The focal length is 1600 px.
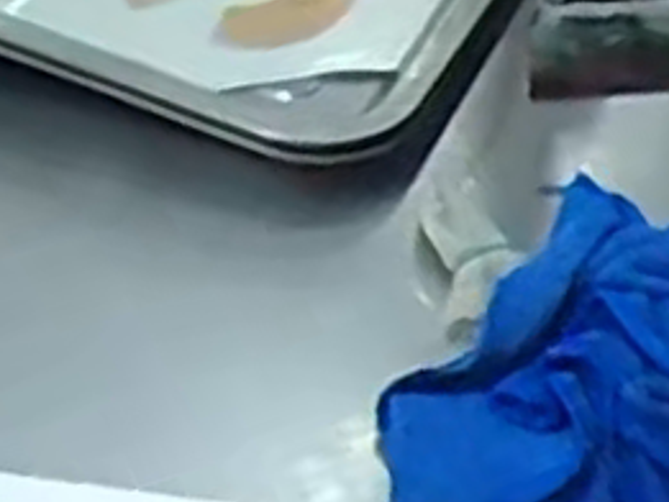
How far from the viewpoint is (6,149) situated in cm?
52.6

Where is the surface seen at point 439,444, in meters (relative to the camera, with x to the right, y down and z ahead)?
(0.028, 0.052, 0.434)

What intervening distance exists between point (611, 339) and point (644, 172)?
119mm

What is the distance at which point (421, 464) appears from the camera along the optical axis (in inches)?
16.92

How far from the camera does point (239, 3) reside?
1.903ft

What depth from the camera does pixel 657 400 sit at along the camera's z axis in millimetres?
426

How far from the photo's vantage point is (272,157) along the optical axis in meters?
0.518

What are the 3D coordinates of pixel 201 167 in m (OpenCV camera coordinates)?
(-0.043, -0.027, 0.519)

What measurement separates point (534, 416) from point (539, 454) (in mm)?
16

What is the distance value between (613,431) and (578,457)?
0.50 inches

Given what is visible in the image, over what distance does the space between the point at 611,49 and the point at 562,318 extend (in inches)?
6.11

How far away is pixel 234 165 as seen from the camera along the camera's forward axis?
0.519m

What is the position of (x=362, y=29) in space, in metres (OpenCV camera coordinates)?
(0.010, -0.080, 0.574)

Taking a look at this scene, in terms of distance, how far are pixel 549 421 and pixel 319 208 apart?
12.1 cm

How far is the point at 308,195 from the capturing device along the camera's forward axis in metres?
0.518

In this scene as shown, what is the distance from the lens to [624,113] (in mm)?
563

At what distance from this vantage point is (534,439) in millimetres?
429
